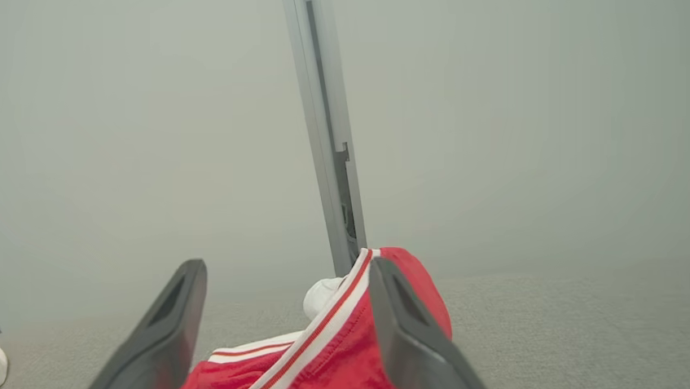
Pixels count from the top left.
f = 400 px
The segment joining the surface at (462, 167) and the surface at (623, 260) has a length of 31.2 centimetres.
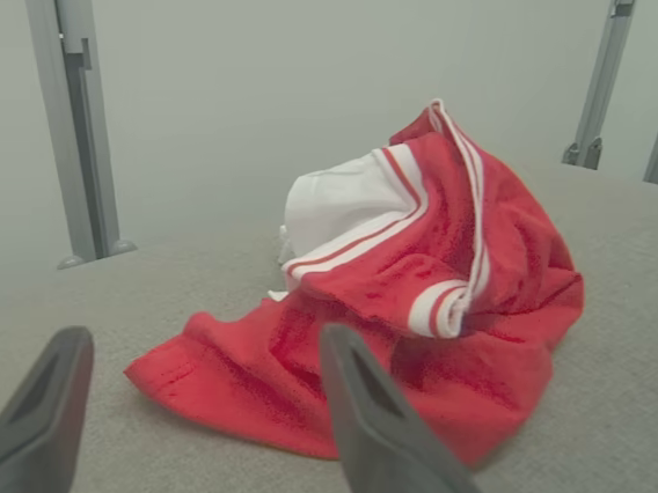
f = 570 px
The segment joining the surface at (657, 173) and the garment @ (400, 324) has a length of 116.0 centimetres.
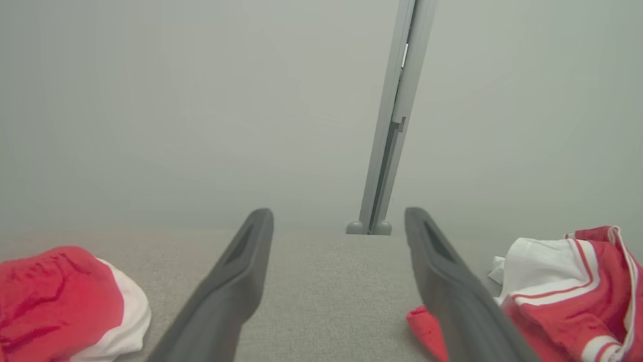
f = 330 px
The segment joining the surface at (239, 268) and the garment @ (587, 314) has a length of 27.9 centimetres.
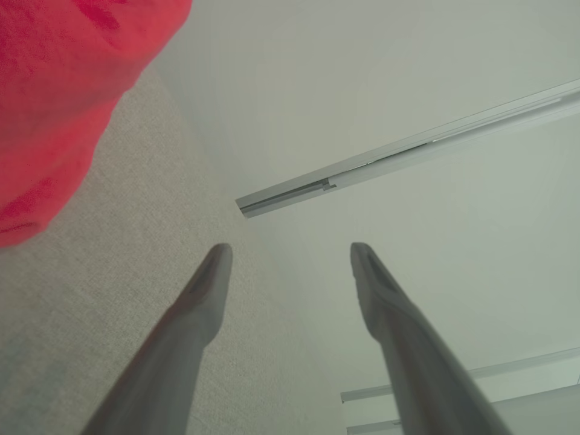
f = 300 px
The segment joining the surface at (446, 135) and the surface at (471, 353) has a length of 79.0 centimetres.
